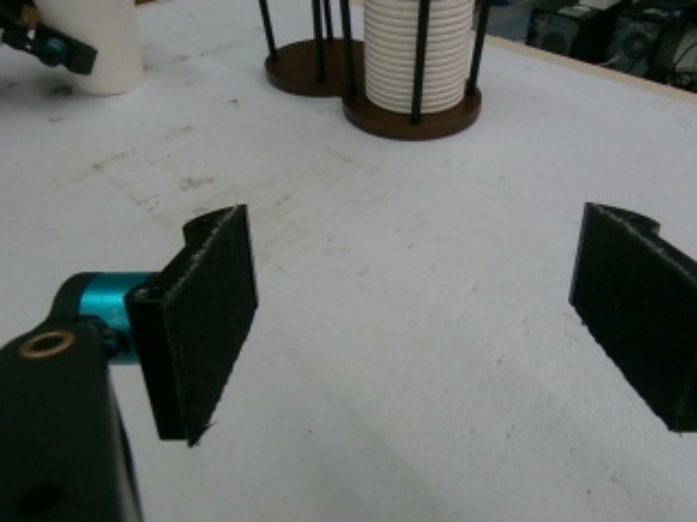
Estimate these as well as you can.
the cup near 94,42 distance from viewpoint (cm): 38
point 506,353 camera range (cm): 20
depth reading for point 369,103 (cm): 35
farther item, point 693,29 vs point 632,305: point 693,29
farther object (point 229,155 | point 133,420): point 229,155
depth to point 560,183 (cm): 29
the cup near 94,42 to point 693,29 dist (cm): 197
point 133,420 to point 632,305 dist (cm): 18
